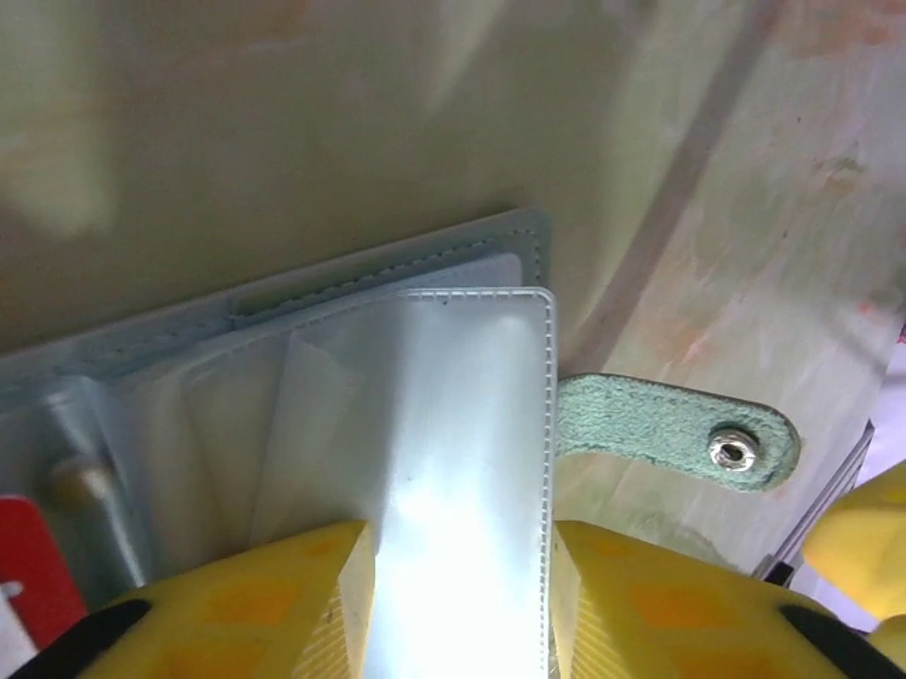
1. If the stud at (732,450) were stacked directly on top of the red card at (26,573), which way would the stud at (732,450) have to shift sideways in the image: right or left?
left
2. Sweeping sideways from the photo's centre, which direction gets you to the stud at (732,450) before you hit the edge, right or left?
right
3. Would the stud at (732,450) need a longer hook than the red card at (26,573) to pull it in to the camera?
yes
